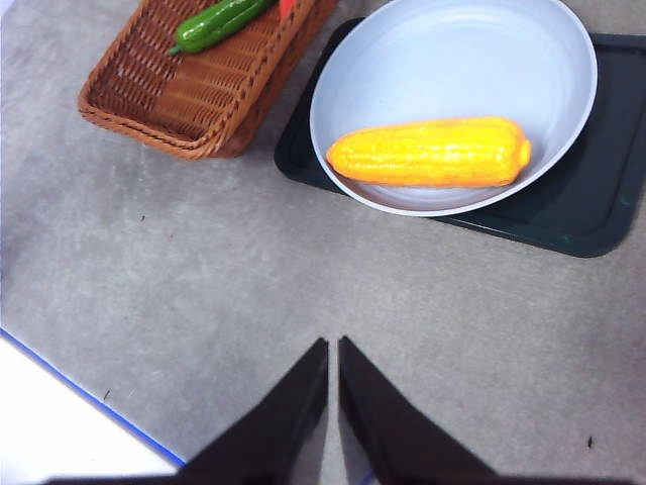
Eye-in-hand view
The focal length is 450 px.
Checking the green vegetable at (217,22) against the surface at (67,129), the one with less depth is the green vegetable at (217,22).
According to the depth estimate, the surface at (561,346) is 270mm from the camera.
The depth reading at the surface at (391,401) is 84mm.
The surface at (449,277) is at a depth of 309mm.
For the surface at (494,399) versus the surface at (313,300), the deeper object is the surface at (313,300).
